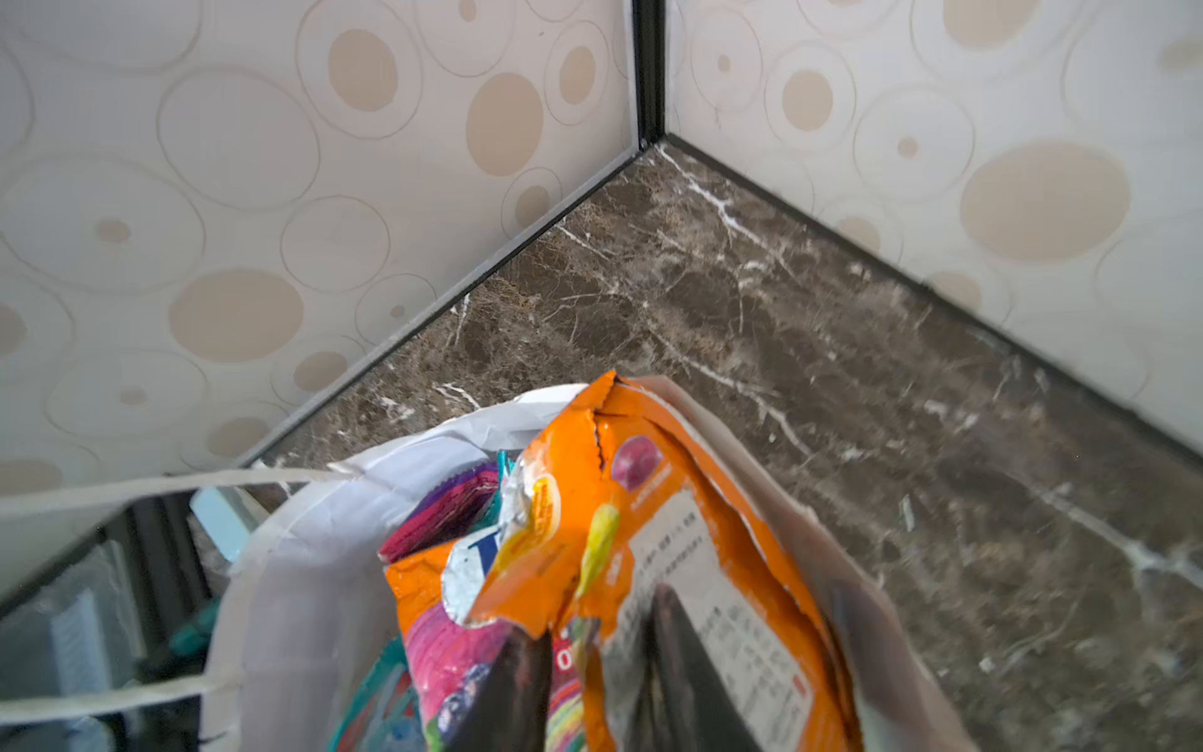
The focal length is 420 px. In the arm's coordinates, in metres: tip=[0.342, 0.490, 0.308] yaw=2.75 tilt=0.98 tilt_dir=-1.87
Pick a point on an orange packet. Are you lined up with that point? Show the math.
Orange packet: pixel (624, 510)
Where the gripper would land, going straight down: (647, 617)
Error right in the image: about 0.009 m (measured in the arm's xy plane; from this camera angle, the point appears left of the landing spot)
Error up in the image: about 0.019 m
Image right, in the arm's axes = (cos(yaw), sin(yaw)) = (cos(2.75), sin(2.75)) = (-0.924, 0.382)
Image up, in the arm's axes = (-sin(yaw), cos(yaw)) = (-0.382, -0.924)
Move = error right * image right + error up * image up = 0.009 * (-0.924, 0.382) + 0.019 * (-0.382, -0.924) = (-0.016, -0.014) m
New position = tip + move = (0.342, 0.490) + (-0.016, -0.014) = (0.326, 0.476) m
Length of the move = sqrt((-0.016)^2 + (-0.014)^2) = 0.021 m
Lined up (within 0.02 m)? 0.021 >= 0.02, so no
